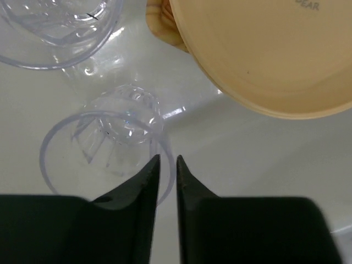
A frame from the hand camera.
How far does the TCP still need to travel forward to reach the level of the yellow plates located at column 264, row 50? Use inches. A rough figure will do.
Something like 3in.
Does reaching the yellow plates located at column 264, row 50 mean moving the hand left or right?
Right, judging by the image.
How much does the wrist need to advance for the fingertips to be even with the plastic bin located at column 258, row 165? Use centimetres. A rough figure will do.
Roughly 6cm ahead of the tips.
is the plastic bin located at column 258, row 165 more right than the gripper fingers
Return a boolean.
True
